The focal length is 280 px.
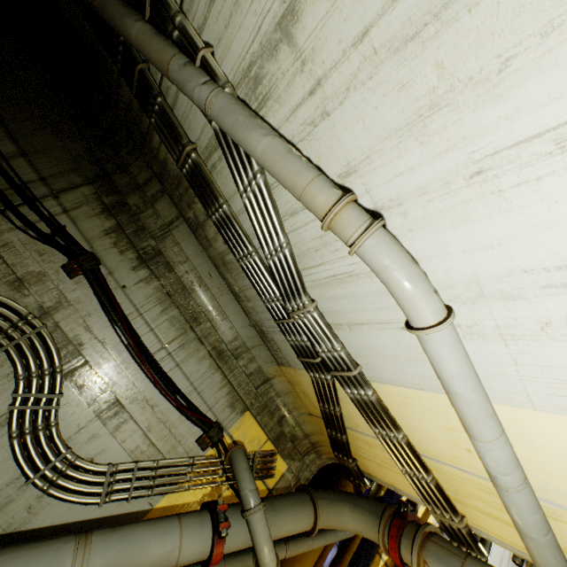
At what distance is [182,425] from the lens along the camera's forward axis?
4.11 m

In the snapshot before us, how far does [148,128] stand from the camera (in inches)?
136

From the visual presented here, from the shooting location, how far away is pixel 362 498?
14.8 feet

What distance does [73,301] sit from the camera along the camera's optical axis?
3611 mm

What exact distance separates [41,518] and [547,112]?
5452mm

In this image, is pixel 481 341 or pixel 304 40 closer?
pixel 304 40

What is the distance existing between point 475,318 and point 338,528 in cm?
434

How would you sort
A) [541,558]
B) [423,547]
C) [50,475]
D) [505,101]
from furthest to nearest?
[423,547]
[50,475]
[541,558]
[505,101]

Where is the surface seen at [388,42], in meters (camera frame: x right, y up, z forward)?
(0.53, 1.21, 1.43)

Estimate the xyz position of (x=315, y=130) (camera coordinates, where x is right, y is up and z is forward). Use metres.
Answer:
(0.22, 1.05, 1.96)

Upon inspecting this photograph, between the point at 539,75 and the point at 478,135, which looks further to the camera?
the point at 478,135

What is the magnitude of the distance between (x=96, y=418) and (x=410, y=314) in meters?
3.92

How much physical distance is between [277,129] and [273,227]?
78cm

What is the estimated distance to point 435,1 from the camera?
4.07ft

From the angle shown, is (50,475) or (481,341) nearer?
(481,341)

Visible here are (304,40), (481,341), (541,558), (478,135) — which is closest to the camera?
(478,135)

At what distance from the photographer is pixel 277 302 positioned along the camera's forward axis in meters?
3.38

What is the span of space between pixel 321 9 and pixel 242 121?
781mm

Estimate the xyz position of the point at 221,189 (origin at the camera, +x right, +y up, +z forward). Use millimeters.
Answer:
(-682, 1030, 3094)

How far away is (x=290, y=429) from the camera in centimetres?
504

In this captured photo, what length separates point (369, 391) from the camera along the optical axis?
3000mm

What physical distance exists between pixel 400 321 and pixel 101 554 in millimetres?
3763

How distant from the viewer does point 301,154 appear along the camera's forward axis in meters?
2.14
